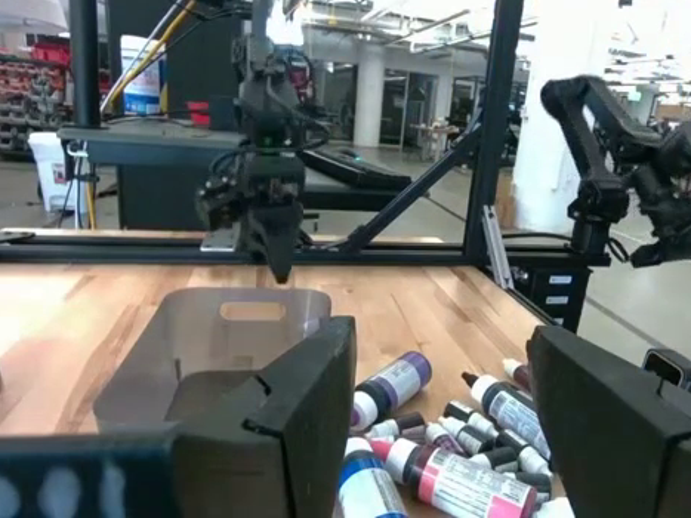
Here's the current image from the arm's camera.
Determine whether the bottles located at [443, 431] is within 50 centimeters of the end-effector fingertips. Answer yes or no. yes
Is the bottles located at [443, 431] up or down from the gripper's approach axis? down
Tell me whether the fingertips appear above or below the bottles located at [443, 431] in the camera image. above
